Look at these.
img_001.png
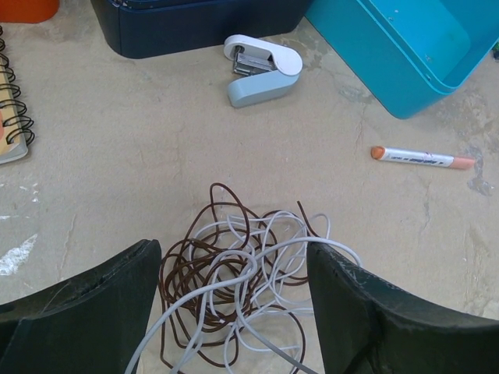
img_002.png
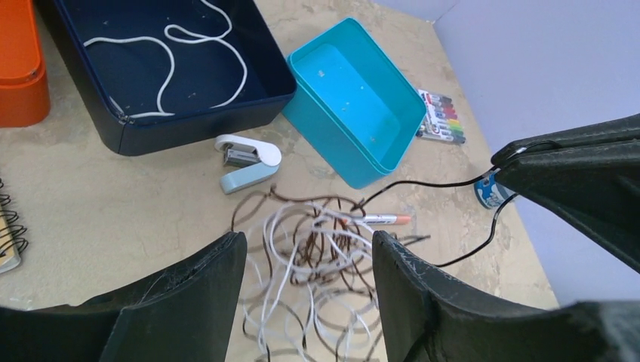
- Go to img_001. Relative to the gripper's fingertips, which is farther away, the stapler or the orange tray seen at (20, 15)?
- the orange tray
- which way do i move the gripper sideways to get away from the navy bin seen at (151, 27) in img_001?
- right
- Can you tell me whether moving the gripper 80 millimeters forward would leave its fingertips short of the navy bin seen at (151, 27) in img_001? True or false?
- true
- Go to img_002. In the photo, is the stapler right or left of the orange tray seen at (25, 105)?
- right
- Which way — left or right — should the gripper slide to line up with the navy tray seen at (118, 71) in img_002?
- left
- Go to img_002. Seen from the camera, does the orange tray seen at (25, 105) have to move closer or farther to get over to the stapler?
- farther
